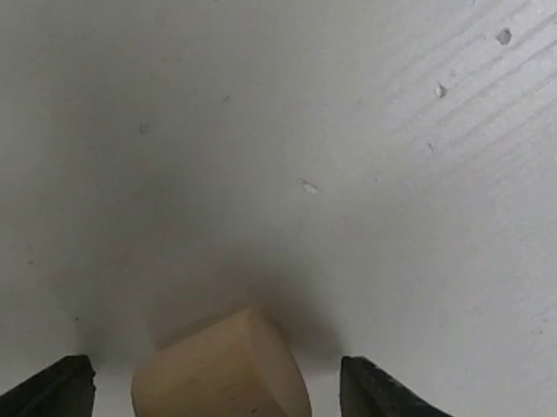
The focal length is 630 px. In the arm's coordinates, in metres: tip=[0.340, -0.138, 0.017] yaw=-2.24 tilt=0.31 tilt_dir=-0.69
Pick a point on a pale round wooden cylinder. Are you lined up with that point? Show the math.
Pale round wooden cylinder: at (219, 396)
Spot straight below the gripper: (211, 369)
Offset right in the picture ≈ 0.004 m
Offset up in the picture ≈ 0.012 m, ignoring height (the point only appears below the landing spot because of the viewpoint)
Picture right, in the arm's axes = (cos(yaw), sin(yaw)) = (cos(-2.24), sin(-2.24)) = (-0.620, -0.784)
Picture up, in the arm's axes = (-sin(yaw), cos(yaw)) = (0.784, -0.620)
Move = offset right × picture right + offset up × picture up = 0.004 × (-0.620, -0.784) + 0.012 × (0.784, -0.620) = (0.007, -0.011) m
Target = tip + move = (0.340, -0.138) + (0.007, -0.011) = (0.347, -0.149) m
Distance to move = √(0.007² + (-0.011)²) = 0.013 m
Lined up (within 0.02 m)? 0.013 < 0.02, so yes
